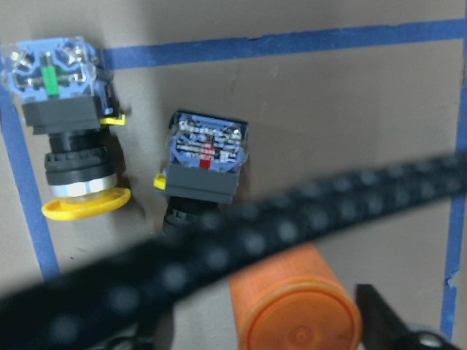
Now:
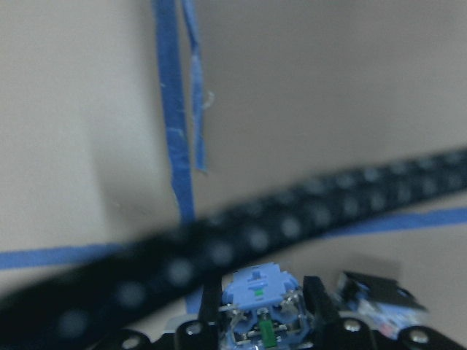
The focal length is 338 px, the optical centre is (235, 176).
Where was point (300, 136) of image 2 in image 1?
out of view
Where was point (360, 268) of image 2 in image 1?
[197, 105]
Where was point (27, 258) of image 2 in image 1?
out of view
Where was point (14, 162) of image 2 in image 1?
out of view
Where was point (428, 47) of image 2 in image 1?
out of view
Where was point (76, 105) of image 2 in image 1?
out of view
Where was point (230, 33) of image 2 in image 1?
out of view
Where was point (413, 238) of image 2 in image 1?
[249, 69]
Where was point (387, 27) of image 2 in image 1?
out of view
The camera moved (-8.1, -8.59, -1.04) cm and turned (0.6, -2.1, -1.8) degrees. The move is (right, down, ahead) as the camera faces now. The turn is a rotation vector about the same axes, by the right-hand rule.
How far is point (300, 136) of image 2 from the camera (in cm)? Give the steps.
Match in image 1: out of view, so can't triangulate
Estimated depth ≈ 16.4 cm
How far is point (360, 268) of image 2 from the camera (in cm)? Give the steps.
Match in image 1: (197, 105)
Lens distortion: small
With the camera's turn undone = (197, 105) rotated by (-0.6, 2.1, 1.8) degrees = (212, 108)
Shift in y = 108 − 268 = -160 px
Pixels from centre = 108 − 176 = -68 px
Depth = (focal length × move down − pixels from centre × move ahead) ÷ shift = (338 × (-8.59) − (-68) × (-1.04)) ÷ (-160) = (-2903.42 − 70.72) ÷ (-160) = -2974.14 ÷ (-160) = 18.6 cm
